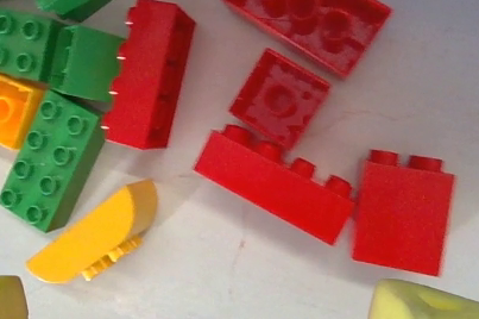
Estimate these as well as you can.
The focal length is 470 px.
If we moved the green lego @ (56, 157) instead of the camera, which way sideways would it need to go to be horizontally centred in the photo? Right
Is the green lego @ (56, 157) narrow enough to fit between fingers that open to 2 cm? Nope
